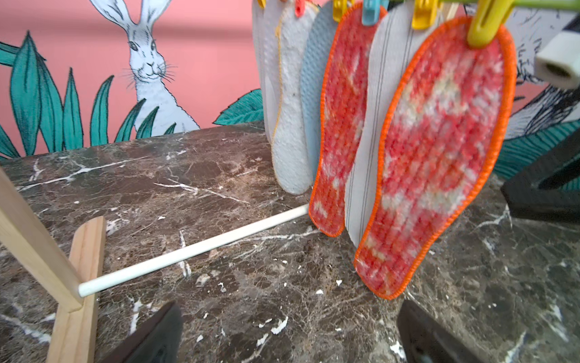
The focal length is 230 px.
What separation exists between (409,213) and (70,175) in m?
0.514

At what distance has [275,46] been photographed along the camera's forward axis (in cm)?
28.3

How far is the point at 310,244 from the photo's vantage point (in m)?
0.317

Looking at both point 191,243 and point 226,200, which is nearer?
point 191,243

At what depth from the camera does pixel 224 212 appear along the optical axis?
35.0cm

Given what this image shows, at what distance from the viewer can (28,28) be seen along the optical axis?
0.364 metres

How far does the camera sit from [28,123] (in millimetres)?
418

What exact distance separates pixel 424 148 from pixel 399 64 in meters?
0.061

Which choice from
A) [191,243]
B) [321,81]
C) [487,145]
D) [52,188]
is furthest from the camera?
[52,188]

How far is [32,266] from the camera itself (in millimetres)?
179

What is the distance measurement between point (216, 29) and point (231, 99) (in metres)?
0.146

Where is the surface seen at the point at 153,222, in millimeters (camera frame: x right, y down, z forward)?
(-196, 55, 324)

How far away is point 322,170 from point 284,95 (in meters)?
0.101

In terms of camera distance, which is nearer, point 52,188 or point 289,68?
point 289,68

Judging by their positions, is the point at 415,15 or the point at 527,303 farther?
the point at 527,303

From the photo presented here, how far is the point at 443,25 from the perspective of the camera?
14.6 cm

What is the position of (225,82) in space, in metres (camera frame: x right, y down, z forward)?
(-0.161, -0.230, 0.564)

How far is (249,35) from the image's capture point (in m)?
0.540

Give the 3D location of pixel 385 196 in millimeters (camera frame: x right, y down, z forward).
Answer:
(84, 12, 203)

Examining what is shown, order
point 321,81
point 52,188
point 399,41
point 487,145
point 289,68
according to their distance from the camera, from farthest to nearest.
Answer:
point 52,188, point 289,68, point 321,81, point 399,41, point 487,145

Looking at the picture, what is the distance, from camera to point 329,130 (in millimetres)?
248

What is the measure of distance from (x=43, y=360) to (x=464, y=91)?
38.8 cm

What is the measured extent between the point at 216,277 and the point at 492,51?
0.302 meters
